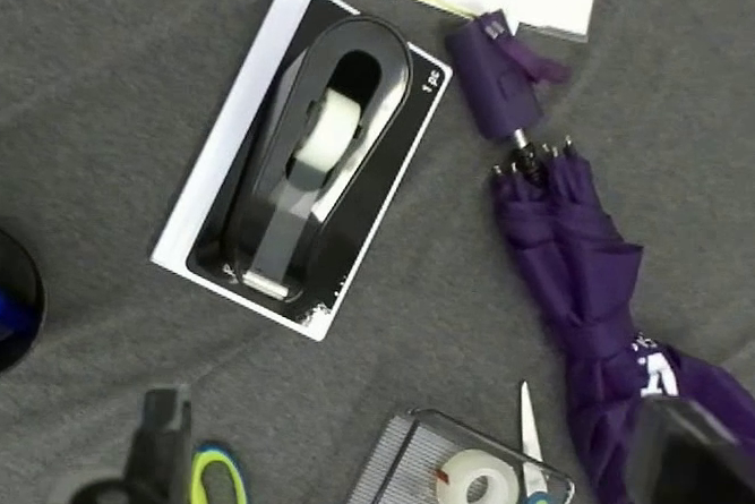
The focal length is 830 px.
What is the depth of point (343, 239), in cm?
53.0
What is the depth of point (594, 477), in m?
0.601
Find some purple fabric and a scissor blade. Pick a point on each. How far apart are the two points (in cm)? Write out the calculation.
Purple fabric: at (503, 70), depth ~ 52.3 cm
Scissor blade: at (528, 410), depth ~ 60.5 cm
Offset in the image plane ~ 22.5 cm
Depth offset = 60.5 - 52.3 = 8.2 cm
Total distance = sqrt(offset in the image plane**2 + depth offset**2) = sqrt(22.5**2 + 8.2**2) = 23.9 cm
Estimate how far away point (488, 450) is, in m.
0.604
